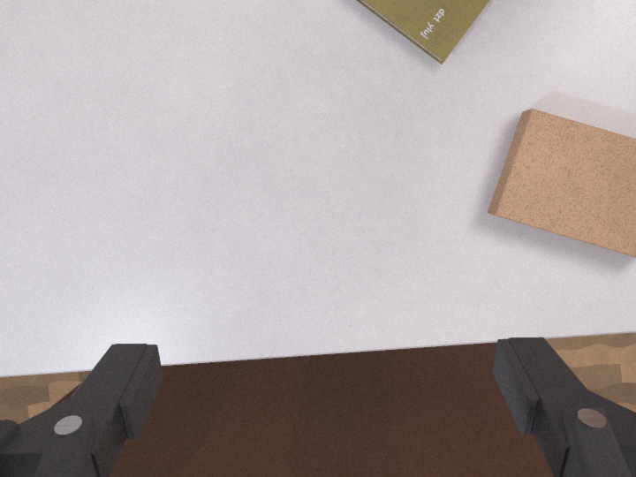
Distance between end-effector fingertips and the surface at (261, 275)? Report lengths in inches. Answer: 11.3
Estimate the left/right move needed to align the gripper with the surface at (435, 0). Report lengths in inches. Use signs: + is right. Answer: +3.0
What left-right shift would put the TCP in line with the box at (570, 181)? Report lengths in inches. Use signs: + is right. Answer: +6.6
Find the distance between the box and the camera. Report lengths in inches. Answer: 14.1
Is the target, the surface at (23, 11), left or right of where the fingers are? Answer: left
How far in the gripper's pointing direction does the surface at (23, 11) lie beyond the fingertips? Report lengths in inches. Answer: 12.9
if the hand moves 8 inches straight ahead, does it still fall short of the surface at (435, 0) Answer: yep
